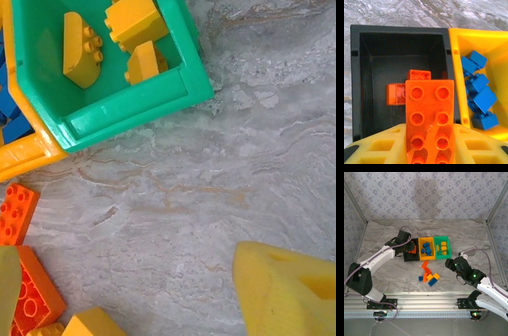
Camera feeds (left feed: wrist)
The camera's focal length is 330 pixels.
Straight-line range from the fingertips to the yellow brick at <93, 324>: 154 mm.
For the TCP to aim directly at the wider orange brick at <35, 298>, the required in-plane correction is 68 mm to the left and 146 mm down.
The straight-line distance between the gripper tips and the long orange brick at <14, 213> is 222 mm.
The axial distance from the jaws to the wider orange brick at <35, 298> is 101 mm.
